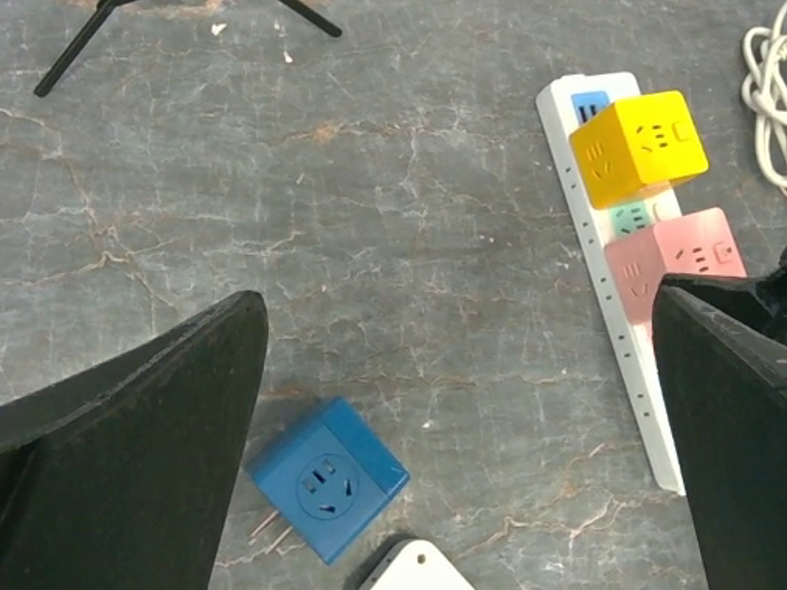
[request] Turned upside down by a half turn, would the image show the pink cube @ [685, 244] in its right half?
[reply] no
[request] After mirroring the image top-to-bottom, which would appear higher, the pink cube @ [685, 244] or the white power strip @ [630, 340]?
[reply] the white power strip
